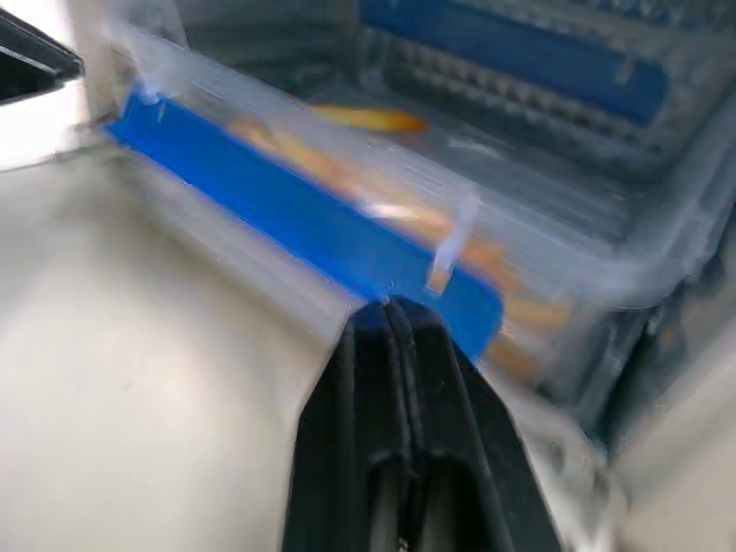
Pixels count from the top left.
Camera distance of pixel <727, 404>, in m? Tell me briefly. Depth: 0.105 meters.
What distance separates pixel <163, 16> from pixel <342, 37>, in m? Tell me briefly. It comes to 0.204 meters.
Quick one: pixel <697, 386> nearer the lens than pixel <342, 37>? (yes/no) Yes.
Does pixel <163, 16> fall at a range of less than 0.28 meters from the camera? (yes/no) Yes.
how far apart pixel <727, 404> and pixel <376, 47>
Use m. Tell me briefly. Estimated: 0.352 meters.
Now find how far pixel <363, 73> is from pixel <697, 386>. Use m. Tell me briefly. I'd say 0.347 meters.
Give the depth of pixel <449, 69> relative to the camera. Use m. Tell me briefly. That's 0.354 meters.
